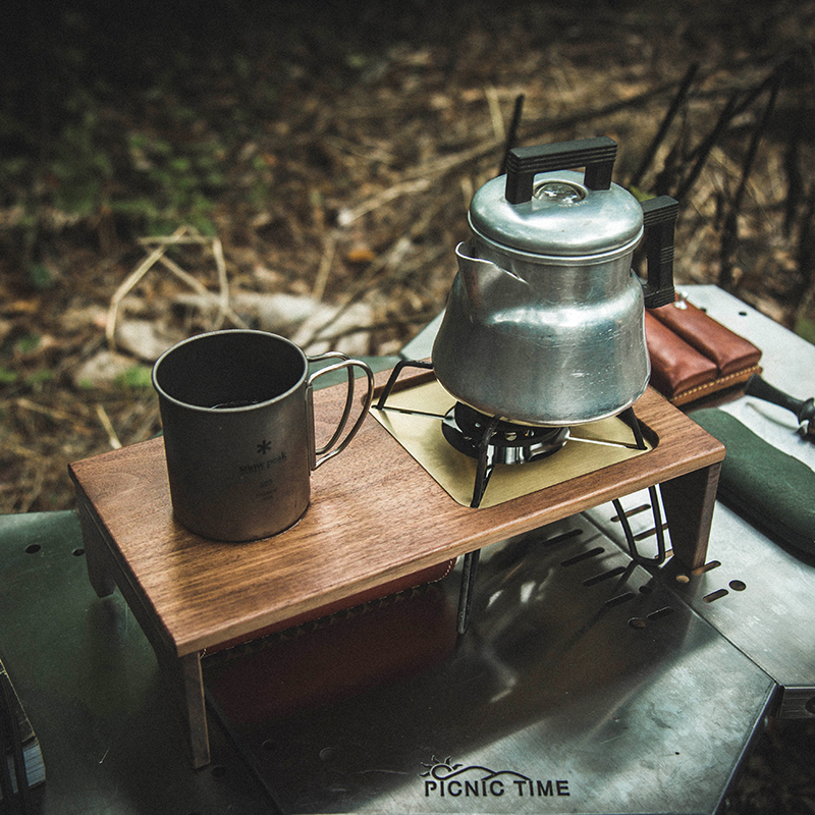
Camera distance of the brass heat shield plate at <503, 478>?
Its depth is about 81.2 cm.
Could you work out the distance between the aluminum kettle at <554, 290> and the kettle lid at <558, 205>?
The distance is about 4.7 cm.
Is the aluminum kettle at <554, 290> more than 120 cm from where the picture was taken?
No.
